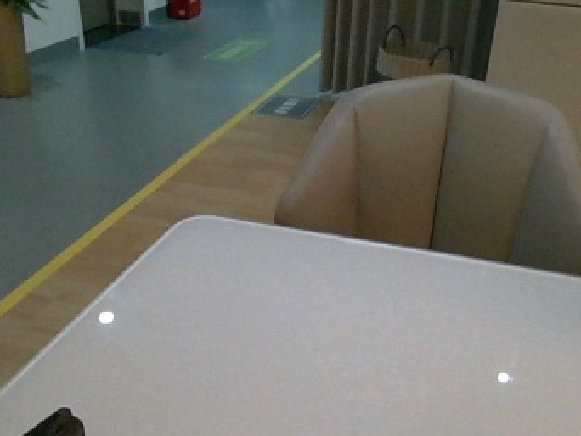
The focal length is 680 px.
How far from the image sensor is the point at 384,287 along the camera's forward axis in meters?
0.808

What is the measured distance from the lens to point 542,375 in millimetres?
648

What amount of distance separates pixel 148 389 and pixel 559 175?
57.1cm

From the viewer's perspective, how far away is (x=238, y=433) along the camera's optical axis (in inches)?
22.20

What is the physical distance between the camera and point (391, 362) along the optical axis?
2.165 feet

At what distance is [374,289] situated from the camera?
80.3cm

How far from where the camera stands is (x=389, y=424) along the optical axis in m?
0.577

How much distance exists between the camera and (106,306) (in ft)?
2.427

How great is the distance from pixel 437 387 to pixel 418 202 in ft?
1.157

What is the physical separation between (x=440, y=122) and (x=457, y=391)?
41.2 cm

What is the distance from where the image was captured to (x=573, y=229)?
845mm

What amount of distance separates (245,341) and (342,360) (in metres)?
0.101

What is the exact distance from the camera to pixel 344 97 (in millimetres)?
939

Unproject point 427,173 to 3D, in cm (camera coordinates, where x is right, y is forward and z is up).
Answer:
(18.4, 92.1, 5.8)

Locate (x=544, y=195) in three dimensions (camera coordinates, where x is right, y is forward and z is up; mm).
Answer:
(325, 871, 27)

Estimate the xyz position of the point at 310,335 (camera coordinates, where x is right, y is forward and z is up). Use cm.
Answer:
(2.1, 70.1, -12.3)

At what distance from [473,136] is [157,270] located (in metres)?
0.442
